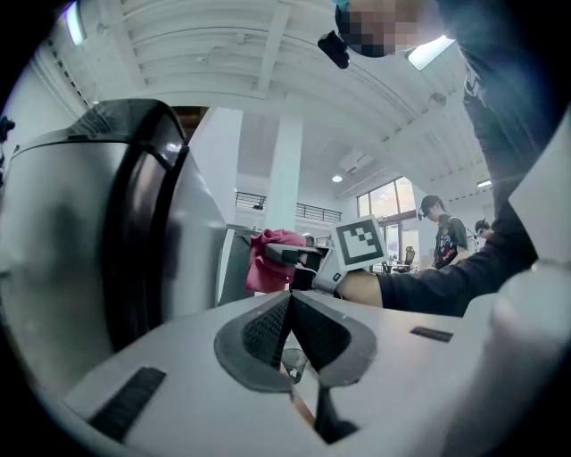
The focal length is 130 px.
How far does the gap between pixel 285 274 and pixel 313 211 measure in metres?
7.158

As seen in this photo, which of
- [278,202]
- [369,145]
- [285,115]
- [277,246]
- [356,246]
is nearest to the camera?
[356,246]

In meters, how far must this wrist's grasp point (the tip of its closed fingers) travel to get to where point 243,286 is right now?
1.296

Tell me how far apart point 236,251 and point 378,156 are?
2415mm

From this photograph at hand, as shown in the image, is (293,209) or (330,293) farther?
(293,209)

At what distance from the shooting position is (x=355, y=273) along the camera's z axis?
0.178 metres

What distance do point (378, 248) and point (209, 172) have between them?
2007 millimetres

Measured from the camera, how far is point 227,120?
1.724m

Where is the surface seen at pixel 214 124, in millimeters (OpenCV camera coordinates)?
(-911, -1239, 1309)

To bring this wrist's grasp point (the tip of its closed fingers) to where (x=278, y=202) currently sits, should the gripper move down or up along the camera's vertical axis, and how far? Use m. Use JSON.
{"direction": "up", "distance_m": 0.219}

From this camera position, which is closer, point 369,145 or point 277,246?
point 277,246

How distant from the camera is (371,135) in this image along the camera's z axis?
62.38 inches

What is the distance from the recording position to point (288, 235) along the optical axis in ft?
0.821

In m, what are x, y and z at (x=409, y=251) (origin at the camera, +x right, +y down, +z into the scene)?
(3.480, 0.767, 3.082)

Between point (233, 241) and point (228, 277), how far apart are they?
0.352m

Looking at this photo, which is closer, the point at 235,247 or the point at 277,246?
the point at 277,246

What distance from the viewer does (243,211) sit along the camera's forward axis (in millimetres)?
6499

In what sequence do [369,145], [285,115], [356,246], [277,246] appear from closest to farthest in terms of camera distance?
[356,246] → [277,246] → [285,115] → [369,145]

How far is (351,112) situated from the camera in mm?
1380

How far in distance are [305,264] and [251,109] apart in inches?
72.15

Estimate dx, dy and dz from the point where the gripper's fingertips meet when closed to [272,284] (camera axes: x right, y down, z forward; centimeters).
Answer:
(-3.9, 6.4, 14.0)

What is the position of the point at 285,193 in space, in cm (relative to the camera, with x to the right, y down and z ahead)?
(-2.5, -23.7, 99.4)

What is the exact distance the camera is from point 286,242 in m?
0.239

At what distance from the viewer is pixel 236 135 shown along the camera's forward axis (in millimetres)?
2569

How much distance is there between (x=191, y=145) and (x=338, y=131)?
5.653 ft

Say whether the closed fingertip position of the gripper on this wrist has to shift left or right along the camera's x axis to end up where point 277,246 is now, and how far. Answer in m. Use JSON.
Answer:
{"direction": "left", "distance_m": 0.028}

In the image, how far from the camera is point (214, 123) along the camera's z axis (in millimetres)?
1295
